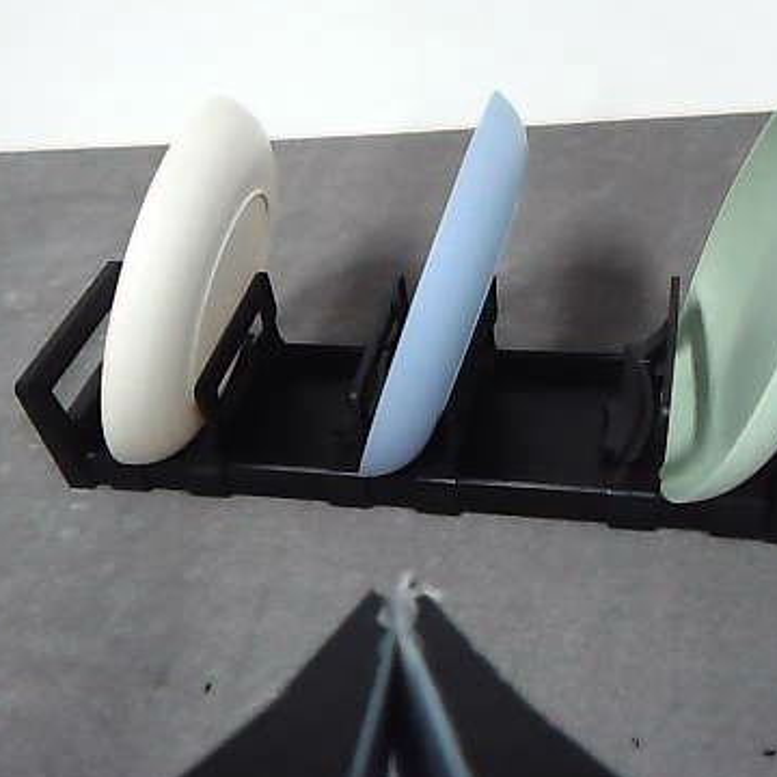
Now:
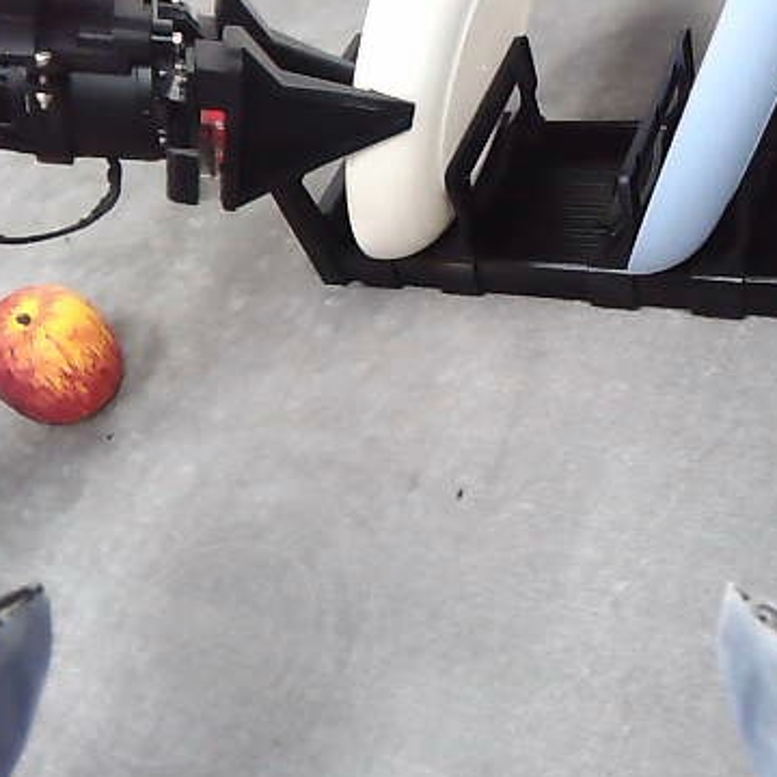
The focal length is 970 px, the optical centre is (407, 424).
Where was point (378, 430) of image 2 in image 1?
[125, 629]
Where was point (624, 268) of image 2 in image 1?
[357, 471]
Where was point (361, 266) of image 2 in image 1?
[109, 470]
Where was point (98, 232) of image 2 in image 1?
out of view
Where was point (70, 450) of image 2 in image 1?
out of view
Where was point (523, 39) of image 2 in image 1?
[264, 274]
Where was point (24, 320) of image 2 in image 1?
out of view
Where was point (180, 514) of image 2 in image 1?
out of view
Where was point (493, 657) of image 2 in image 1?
out of view
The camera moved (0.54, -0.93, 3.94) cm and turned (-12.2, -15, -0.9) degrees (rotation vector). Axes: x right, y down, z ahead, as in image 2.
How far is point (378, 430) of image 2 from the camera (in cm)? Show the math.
In image 1: (125, 629)
Lens distortion: small
Corrected for the turn = (125, 629) rotated by (12.2, 15, 0.9) degrees = (389, 412)
Disparity in y = 412 − 430 = -18 px
Pixels from centre = 412 − 424 = -12 px
Depth = (focal length × move down − pixels from centre × move ahead) / disparity = (970 × (-0.93) − (-12) × 3.94) / (-18) = (-902.1 − (-47.28)) / (-18) = -854.82 / (-18) = 47.5 cm
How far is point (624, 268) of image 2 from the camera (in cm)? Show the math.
In image 1: (357, 471)
Lens distortion: small
Corrected for the turn = (357, 471) rotated by (12.2, 15, 0.9) degrees = (617, 262)
Disparity in x = 617 − 624 = -7 px, too small to triangulate
Depth by eye ≈ 44.9 cm
